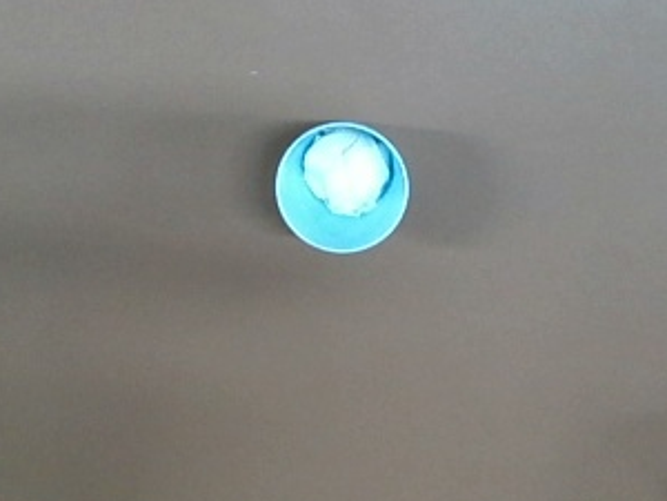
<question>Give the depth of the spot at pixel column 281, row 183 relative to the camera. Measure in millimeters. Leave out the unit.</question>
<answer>550</answer>
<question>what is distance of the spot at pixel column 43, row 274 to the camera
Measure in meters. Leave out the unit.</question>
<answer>0.612</answer>
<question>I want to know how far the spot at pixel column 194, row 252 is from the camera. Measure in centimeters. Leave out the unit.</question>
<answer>59.8</answer>
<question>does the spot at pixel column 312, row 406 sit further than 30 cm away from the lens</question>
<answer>Yes</answer>
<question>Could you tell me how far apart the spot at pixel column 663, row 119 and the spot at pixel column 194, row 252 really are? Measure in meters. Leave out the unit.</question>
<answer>0.324</answer>
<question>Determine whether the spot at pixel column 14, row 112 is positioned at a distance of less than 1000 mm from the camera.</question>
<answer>Yes</answer>
